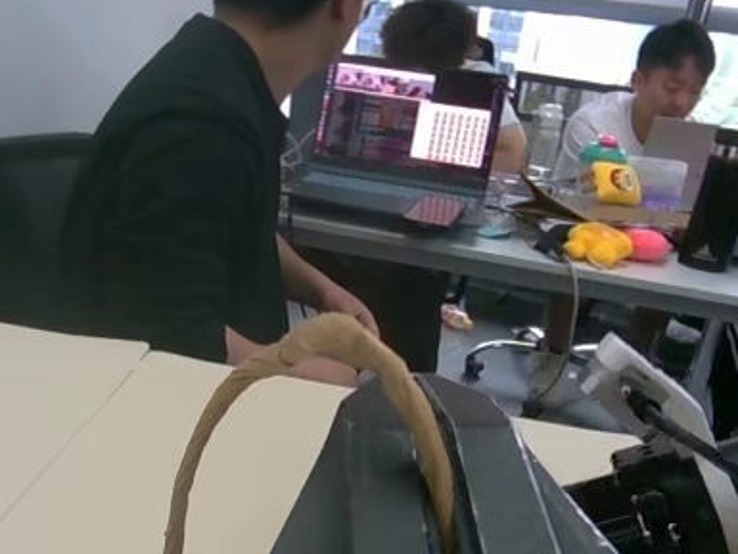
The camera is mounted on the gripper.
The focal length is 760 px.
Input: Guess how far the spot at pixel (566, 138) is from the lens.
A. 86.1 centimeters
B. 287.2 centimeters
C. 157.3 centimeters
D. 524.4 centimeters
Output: C. 157.3 centimeters
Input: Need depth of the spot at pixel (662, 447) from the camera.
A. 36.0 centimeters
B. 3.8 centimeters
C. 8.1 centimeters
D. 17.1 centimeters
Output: A. 36.0 centimeters
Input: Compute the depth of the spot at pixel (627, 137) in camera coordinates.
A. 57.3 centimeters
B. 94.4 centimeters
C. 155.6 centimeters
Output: C. 155.6 centimeters
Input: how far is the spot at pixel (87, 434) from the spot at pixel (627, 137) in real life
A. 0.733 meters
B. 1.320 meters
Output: B. 1.320 meters
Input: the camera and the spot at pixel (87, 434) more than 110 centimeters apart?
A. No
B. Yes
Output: A. No
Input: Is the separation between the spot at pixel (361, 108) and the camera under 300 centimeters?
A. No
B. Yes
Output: B. Yes
